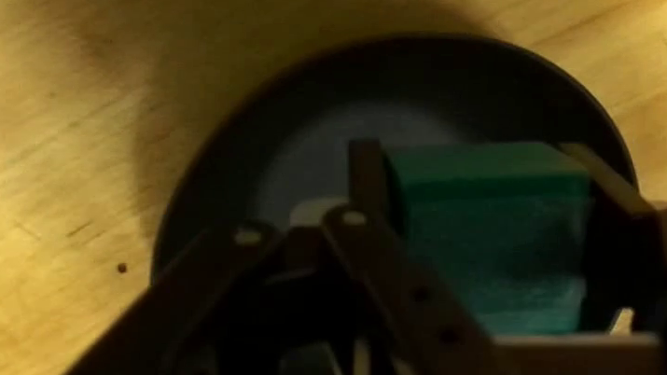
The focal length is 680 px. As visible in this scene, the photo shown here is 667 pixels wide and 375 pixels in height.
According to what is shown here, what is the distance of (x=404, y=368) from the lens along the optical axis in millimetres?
85

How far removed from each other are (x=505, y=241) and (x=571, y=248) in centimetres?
1.4

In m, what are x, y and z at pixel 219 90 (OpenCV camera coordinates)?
(-0.050, -0.043, 0.299)

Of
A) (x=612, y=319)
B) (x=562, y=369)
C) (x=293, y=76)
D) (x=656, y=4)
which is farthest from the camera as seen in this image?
(x=656, y=4)

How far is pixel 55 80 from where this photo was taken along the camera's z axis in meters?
0.286

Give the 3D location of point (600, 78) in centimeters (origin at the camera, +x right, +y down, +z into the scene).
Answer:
(12.9, -5.3, 32.6)

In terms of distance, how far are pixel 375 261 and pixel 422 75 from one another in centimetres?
19.0

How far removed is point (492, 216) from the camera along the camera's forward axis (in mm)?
141

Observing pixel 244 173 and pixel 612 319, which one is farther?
pixel 244 173

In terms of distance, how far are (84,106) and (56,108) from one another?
11 mm

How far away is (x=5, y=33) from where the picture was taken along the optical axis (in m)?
0.276

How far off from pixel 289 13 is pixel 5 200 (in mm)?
147

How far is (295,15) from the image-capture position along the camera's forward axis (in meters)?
0.293

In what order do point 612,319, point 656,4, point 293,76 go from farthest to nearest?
1. point 656,4
2. point 293,76
3. point 612,319

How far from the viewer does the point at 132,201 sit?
311 mm

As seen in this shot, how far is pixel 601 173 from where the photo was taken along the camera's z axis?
0.479ft

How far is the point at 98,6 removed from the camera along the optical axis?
0.915ft

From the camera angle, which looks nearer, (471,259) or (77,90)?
(471,259)

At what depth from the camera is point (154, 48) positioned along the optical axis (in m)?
0.288

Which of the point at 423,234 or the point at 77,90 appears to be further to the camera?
the point at 77,90

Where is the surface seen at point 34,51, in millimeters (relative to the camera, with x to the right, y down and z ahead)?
(-122, -56, 280)

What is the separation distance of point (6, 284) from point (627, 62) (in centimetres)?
30.8

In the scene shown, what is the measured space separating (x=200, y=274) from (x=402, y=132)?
0.199 m
